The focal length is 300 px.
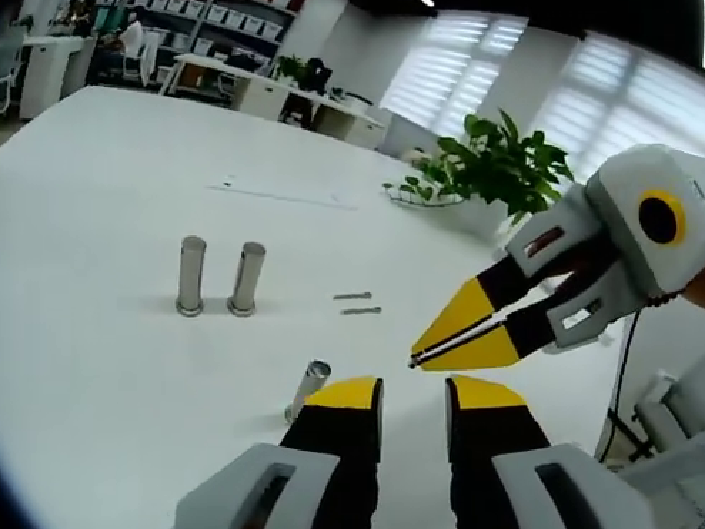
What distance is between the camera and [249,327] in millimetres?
247

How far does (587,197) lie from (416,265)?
1.189 feet

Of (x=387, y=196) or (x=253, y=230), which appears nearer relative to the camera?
(x=253, y=230)

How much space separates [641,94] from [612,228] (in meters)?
2.82

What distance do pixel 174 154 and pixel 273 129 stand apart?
0.47m

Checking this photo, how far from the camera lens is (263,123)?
876 millimetres

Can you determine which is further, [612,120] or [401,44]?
[401,44]

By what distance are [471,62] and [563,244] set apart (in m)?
3.80

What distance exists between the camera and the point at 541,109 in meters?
2.08

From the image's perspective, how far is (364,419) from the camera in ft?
0.27

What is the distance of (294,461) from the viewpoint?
0.06 metres

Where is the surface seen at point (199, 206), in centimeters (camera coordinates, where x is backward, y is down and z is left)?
(-35.6, -7.2, 20.5)

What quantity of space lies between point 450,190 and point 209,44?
15.747 ft

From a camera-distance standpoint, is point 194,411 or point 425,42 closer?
point 194,411

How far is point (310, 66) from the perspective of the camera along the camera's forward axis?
308.5 centimetres

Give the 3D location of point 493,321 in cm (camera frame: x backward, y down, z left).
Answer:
(-43.1, 9.3, -21.6)

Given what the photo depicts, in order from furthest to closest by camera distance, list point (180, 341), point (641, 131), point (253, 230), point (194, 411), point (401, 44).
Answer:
point (401, 44)
point (641, 131)
point (253, 230)
point (180, 341)
point (194, 411)

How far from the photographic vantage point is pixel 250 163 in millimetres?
547

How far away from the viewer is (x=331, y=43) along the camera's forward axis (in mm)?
4300

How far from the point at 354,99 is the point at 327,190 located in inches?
131.12

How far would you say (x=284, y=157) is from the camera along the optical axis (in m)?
0.66

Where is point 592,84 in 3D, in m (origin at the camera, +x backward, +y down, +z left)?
(-1.647, -1.580, -2.022)

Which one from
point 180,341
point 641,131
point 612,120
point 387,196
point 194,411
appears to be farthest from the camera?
point 612,120
